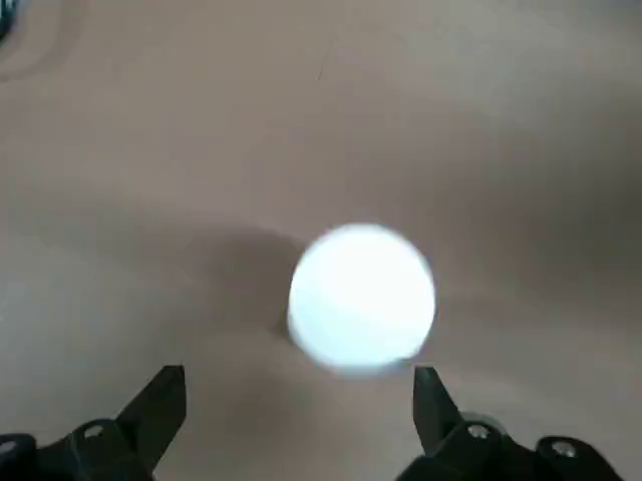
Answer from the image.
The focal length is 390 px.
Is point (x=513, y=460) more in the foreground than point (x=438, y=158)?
yes
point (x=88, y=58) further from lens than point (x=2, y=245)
yes
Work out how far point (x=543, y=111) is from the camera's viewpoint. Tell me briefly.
Estimated at 402 millimetres.
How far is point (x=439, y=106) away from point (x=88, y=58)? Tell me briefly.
344 millimetres or so.
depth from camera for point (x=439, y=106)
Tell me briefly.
392 millimetres or so.
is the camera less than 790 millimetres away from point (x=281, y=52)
yes
